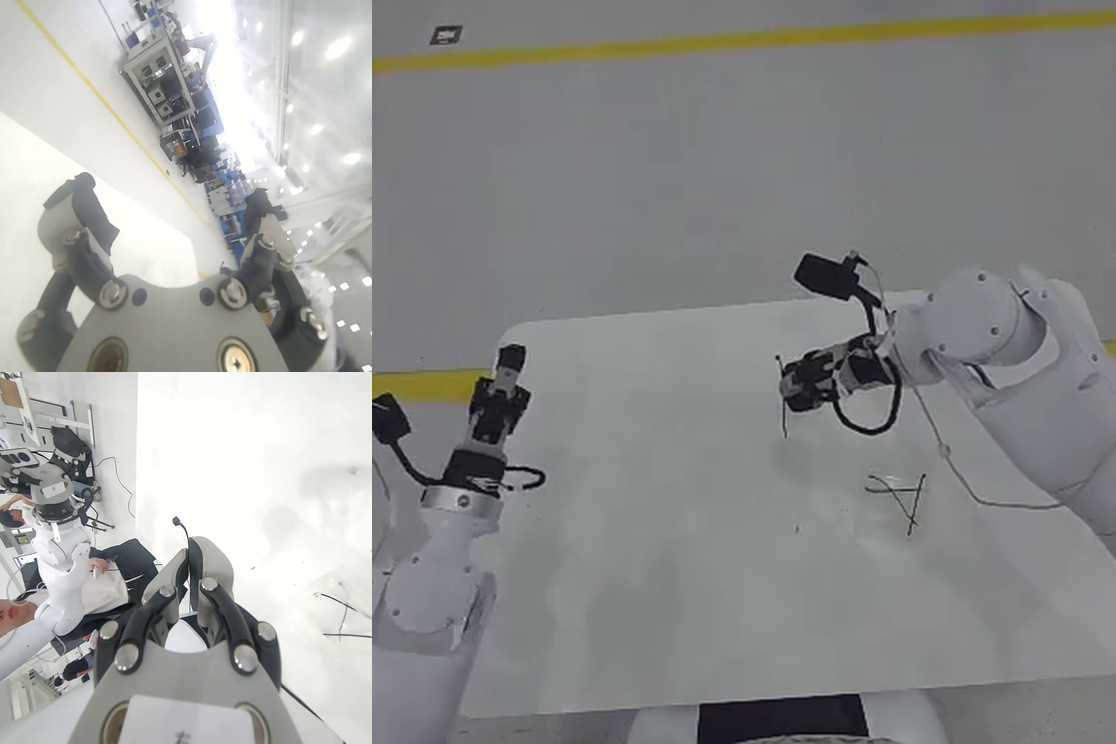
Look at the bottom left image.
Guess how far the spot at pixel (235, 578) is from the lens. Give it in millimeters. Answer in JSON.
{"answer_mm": 370}
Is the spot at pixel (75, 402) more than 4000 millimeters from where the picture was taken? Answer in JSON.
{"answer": false}
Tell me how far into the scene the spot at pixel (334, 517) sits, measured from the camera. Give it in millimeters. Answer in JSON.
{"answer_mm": 212}
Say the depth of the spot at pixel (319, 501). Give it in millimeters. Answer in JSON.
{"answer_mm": 217}
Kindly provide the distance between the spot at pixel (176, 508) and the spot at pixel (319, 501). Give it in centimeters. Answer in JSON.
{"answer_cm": 31}
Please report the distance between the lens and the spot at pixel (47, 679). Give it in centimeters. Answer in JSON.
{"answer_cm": 426}
